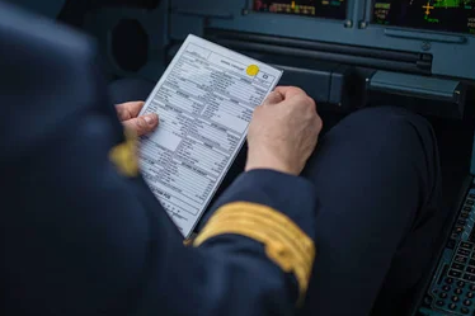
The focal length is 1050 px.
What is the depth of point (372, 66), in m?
1.638
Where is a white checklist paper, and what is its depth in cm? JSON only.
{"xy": [201, 126], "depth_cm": 124.7}
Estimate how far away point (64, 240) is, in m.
0.798
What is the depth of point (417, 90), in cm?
154.7
